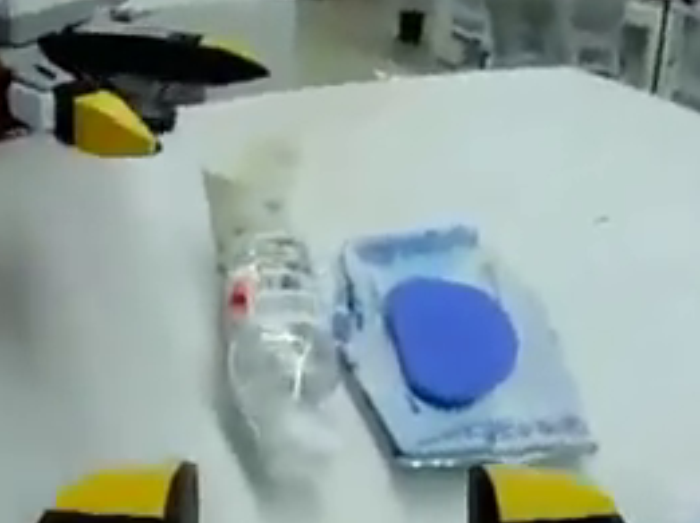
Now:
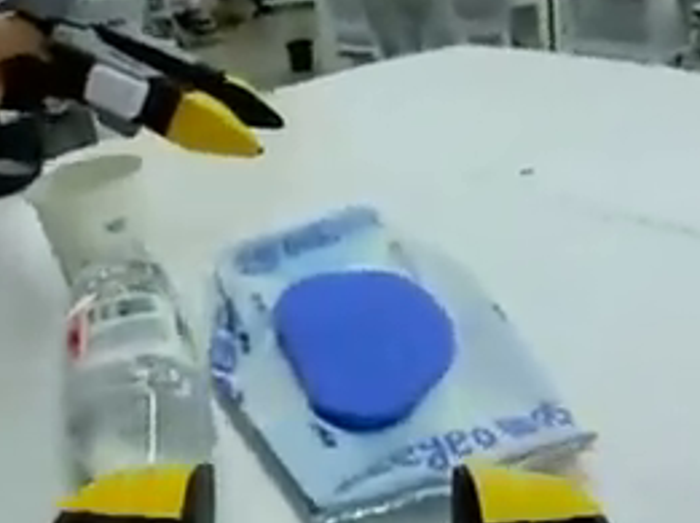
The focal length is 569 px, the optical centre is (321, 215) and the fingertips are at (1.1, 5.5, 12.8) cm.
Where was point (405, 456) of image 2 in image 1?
[468, 430]
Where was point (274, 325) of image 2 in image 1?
[384, 311]
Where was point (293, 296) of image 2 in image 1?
[401, 290]
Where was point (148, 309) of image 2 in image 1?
[302, 287]
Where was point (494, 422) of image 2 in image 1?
[534, 420]
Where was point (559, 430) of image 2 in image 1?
[576, 437]
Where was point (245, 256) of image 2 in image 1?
[367, 248]
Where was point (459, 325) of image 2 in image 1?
[523, 342]
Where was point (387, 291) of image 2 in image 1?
[474, 303]
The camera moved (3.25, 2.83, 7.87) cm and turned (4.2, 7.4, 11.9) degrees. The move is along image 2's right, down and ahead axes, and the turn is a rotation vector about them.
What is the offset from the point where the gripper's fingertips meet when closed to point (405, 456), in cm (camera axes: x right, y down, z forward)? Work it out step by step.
In image 1: (468, 430)
Lens distortion: too large to triangulate
Estimated depth: about 18.0 cm
Right of the camera: about 2.8 cm
Down from the camera: about 8.2 cm
From the fingertips = (right, down, depth) - fingertips = (2.8, 8.2, 18.0) - (1.1, 5.5, 12.8) = (1.7, 2.7, 5.2) cm
Between the fingers? no
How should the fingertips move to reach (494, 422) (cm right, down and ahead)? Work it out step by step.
In image 1: (534, 420)
Lens distortion: too large to triangulate
Estimated depth: about 19.6 cm
Right of the camera: about 6.5 cm
Down from the camera: about 7.7 cm
From the fingertips = (right, down, depth) - fingertips = (6.5, 7.7, 19.6) - (1.1, 5.5, 12.8) = (5.4, 2.2, 6.8) cm
Between the fingers? no
